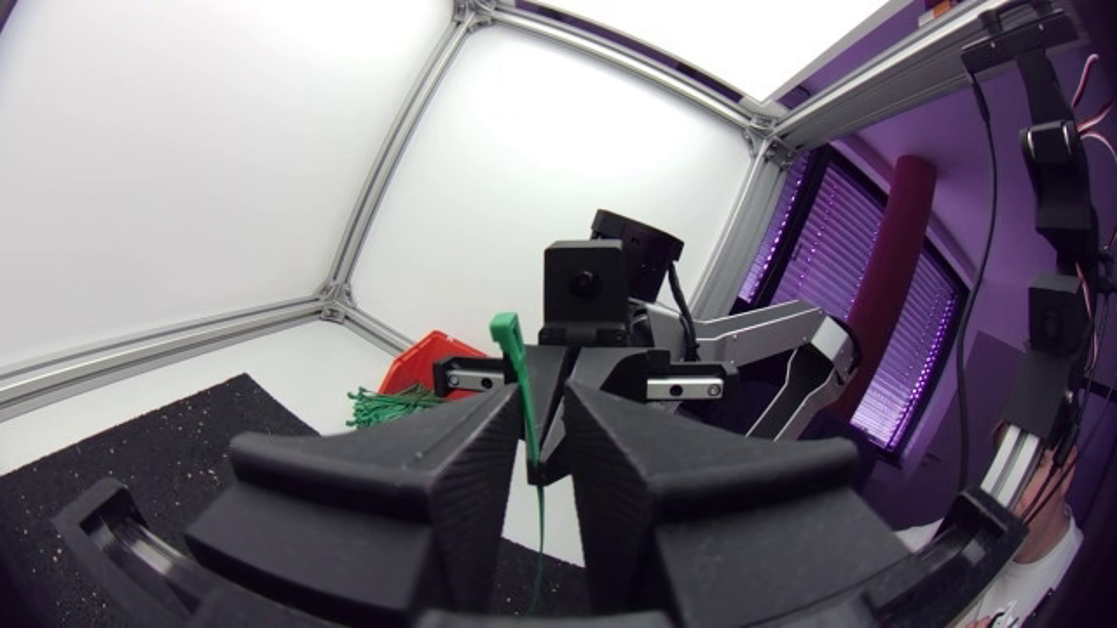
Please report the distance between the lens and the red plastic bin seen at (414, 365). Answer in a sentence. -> That's 61.2cm.
